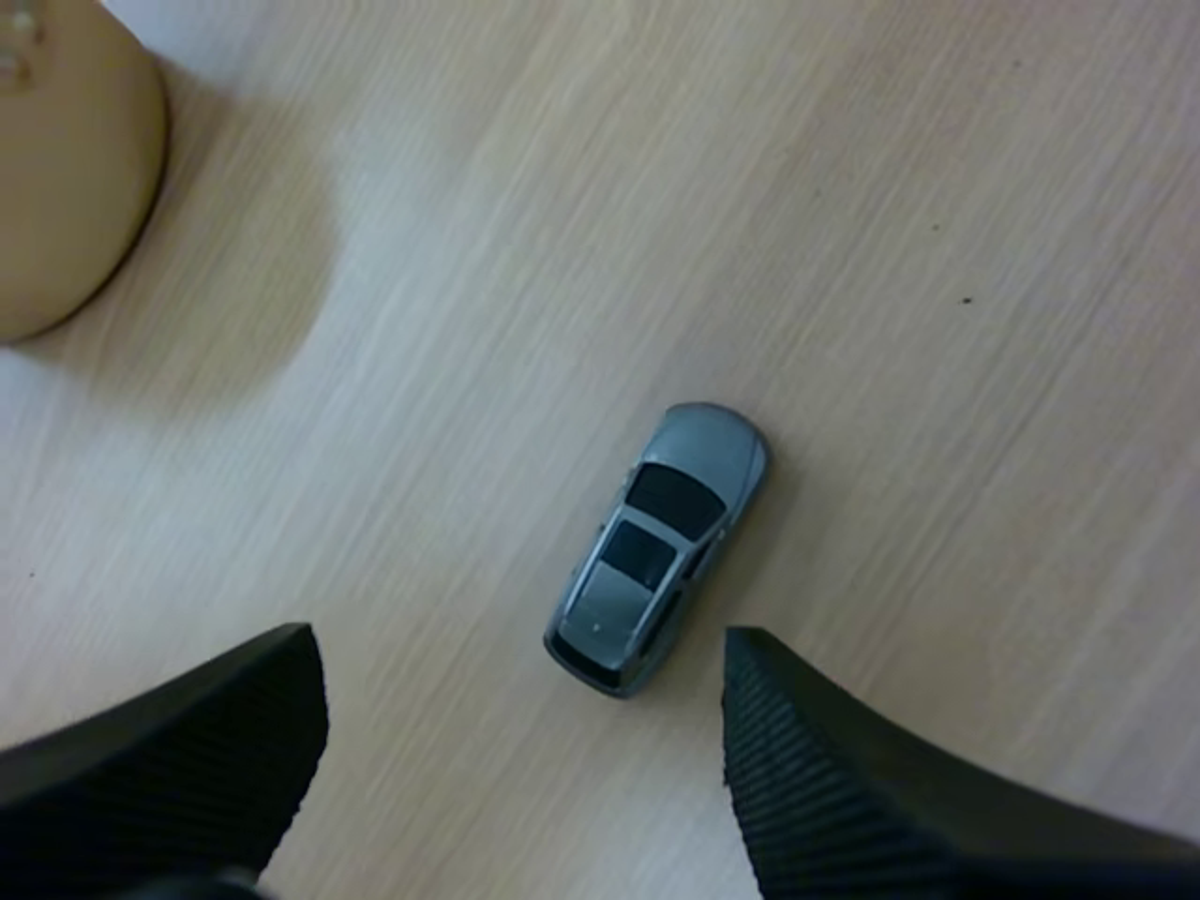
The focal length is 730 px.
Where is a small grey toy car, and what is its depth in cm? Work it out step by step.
Position in the image: (698, 477)
Edge pixels: (584, 680), (731, 412)
Span in pixels = √((731 − 584)² + (680 − 412)²) = 306 px
Actual span ≈ 6.3 cm
Distance from the camera = focal length × actual span ÷ span in pixels = 730 × 6.3 ÷ 306 = 15.0 cm
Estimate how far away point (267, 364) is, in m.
0.220
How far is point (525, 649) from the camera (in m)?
0.174
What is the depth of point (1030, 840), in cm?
5.7
